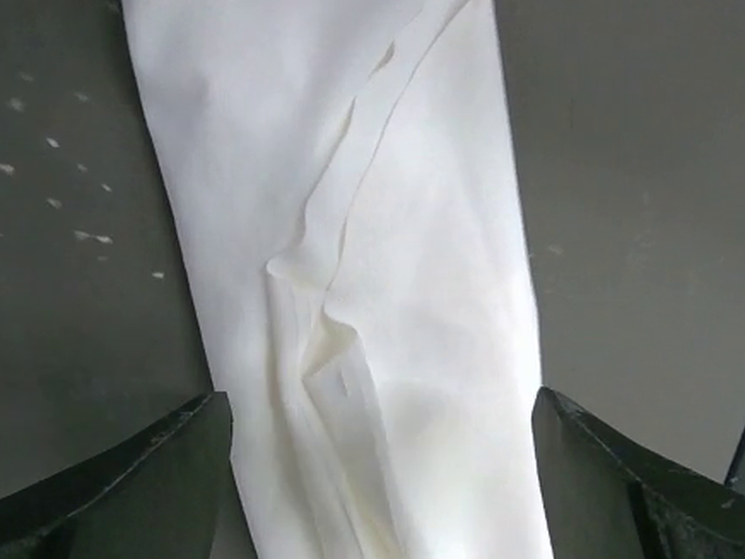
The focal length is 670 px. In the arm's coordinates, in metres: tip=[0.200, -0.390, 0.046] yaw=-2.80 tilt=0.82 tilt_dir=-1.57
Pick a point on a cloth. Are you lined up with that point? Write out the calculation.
Cloth: pixel (315, 50)
Where the gripper would land, going straight down: (352, 391)
Gap right in the picture ≈ -0.011 m
Gap up in the picture ≈ 0.079 m
Picture right, in the arm's axes = (cos(yaw), sin(yaw)) = (cos(-2.80), sin(-2.80)) = (-0.942, -0.335)
Picture up, in the arm's axes = (-sin(yaw), cos(yaw)) = (0.335, -0.942)
Move = gap right · picture right + gap up · picture up = -0.011 · (-0.942, -0.335) + 0.079 · (0.335, -0.942) = (0.037, -0.071) m
Target = tip + move = (0.200, -0.390) + (0.037, -0.071) = (0.237, -0.461) m
Length of the move = √(0.037² + (-0.071)²) = 0.080 m
Lined up (within 0.02 m)? 0.080 ≥ 0.02, so no
